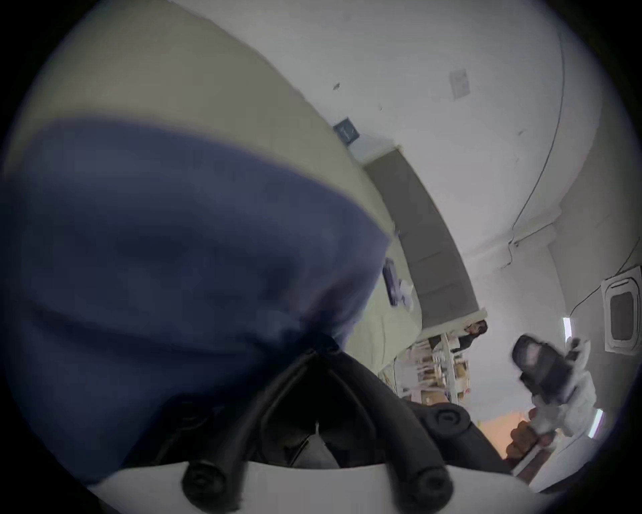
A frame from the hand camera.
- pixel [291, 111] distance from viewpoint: 41.0 centimeters
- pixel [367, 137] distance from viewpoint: 109.4 centimeters
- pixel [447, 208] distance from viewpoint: 197.8 centimeters
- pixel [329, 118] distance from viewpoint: 93.8 centimeters
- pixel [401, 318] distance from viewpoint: 55.6 centimeters
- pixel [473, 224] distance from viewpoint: 250.8 centimeters
